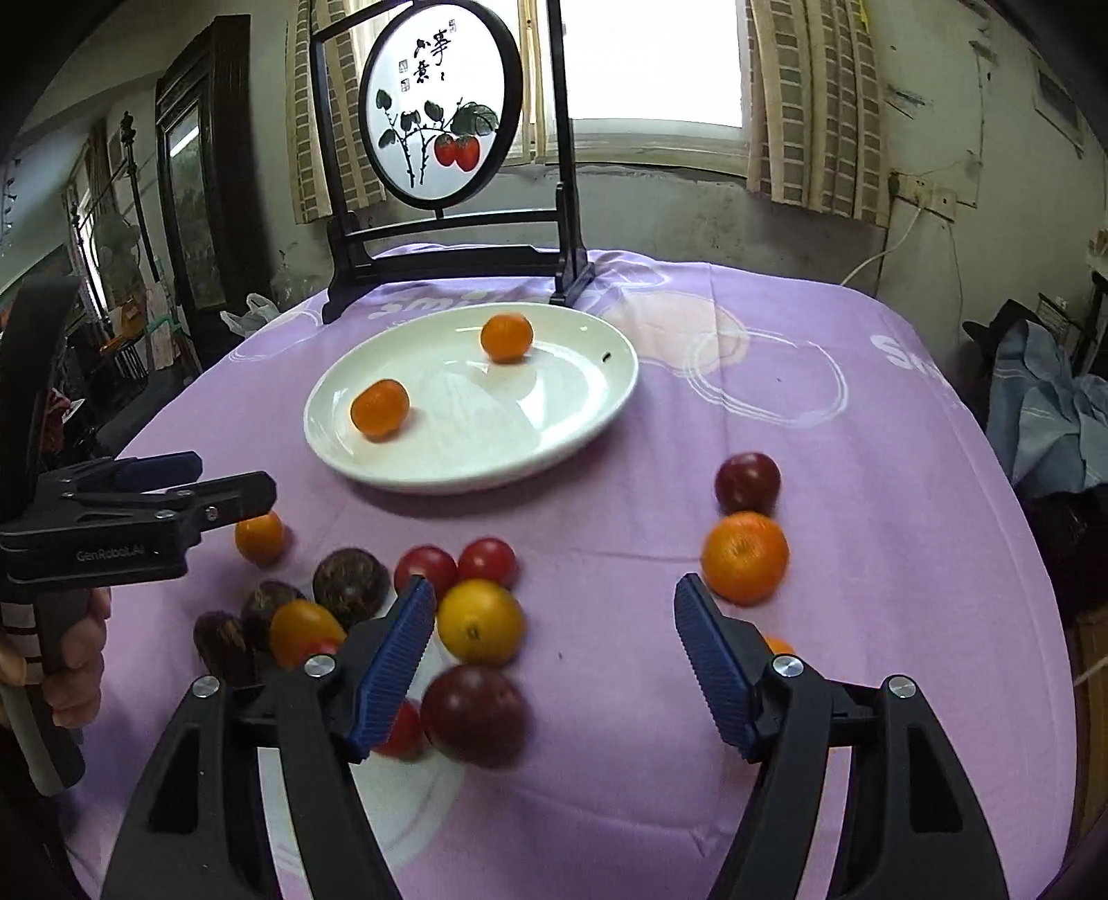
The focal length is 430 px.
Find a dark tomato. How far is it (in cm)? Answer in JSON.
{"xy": [490, 561], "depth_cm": 19.4}
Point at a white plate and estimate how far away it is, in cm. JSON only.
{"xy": [483, 423], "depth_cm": 30.0}
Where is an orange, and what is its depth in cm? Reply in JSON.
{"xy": [744, 557], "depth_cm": 17.8}
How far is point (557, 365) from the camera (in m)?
0.349
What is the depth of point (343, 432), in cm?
29.6
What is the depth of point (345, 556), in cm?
20.2
